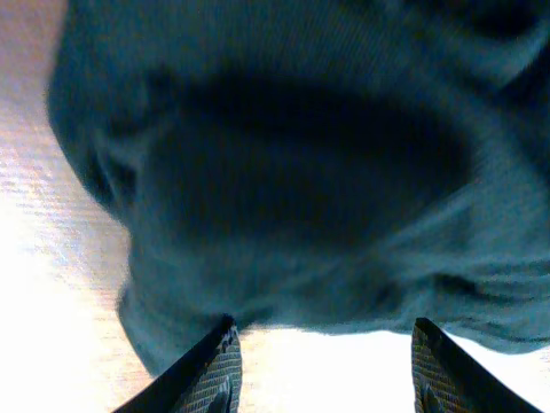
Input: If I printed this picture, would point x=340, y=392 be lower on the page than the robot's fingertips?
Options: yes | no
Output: yes
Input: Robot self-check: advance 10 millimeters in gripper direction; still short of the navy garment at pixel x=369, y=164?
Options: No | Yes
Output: Yes
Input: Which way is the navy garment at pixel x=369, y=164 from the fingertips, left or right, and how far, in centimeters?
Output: Right: 1.2 centimeters
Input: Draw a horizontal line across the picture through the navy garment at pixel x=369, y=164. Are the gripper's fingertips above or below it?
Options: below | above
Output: below
